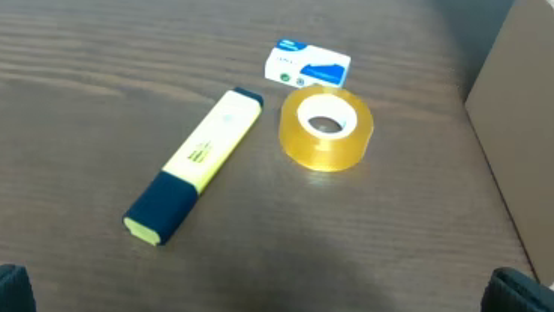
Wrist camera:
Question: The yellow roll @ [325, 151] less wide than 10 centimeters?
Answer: yes

